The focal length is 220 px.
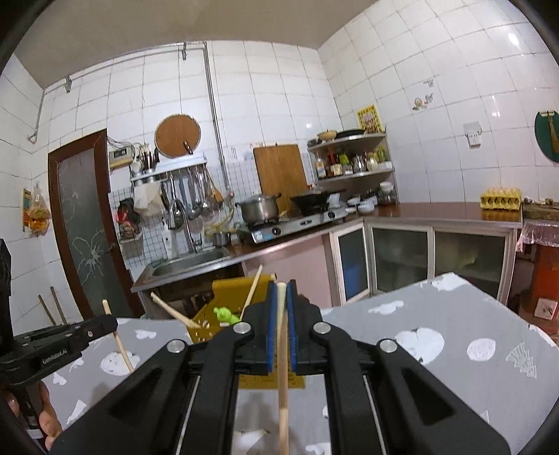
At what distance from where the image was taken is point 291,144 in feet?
5.95

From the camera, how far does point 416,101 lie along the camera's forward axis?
1235 millimetres

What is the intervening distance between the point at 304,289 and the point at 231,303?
1.08 metres

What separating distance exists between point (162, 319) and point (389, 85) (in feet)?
8.03

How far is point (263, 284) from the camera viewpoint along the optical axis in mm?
318

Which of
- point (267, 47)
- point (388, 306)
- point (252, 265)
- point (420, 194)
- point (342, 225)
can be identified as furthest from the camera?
point (267, 47)

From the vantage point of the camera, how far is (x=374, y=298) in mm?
445

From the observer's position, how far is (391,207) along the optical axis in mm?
1562

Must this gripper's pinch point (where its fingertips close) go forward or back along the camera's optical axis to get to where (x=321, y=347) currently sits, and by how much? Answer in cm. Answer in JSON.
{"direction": "back", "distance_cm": 5.7}

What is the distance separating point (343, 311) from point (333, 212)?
3.502ft

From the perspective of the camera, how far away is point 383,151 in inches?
66.12

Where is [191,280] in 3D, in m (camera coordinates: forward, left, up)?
(1.062, 0.476, -0.272)

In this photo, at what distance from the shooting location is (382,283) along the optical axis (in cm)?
146.1

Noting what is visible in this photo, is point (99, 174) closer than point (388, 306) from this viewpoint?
No

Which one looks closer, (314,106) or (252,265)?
(252,265)

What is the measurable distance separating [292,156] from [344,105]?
2.924 ft

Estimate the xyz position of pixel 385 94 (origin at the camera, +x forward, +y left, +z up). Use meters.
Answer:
(1.462, -0.936, 1.198)

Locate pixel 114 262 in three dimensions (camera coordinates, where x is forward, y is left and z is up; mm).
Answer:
(1277, 1266, -251)

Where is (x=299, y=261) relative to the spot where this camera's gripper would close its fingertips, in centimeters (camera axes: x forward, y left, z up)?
(118.5, -11.6, -15.8)

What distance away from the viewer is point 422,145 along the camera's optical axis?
134.7cm

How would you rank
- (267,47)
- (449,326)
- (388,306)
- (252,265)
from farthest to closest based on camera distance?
1. (267,47)
2. (252,265)
3. (388,306)
4. (449,326)

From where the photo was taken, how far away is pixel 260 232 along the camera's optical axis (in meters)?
1.21

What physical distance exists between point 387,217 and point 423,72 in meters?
1.24

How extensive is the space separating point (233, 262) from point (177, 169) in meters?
0.84

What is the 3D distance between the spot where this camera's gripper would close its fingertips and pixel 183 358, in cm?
7.7

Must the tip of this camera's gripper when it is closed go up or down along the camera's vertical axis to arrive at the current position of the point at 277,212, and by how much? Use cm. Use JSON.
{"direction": "up", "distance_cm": 14.8}
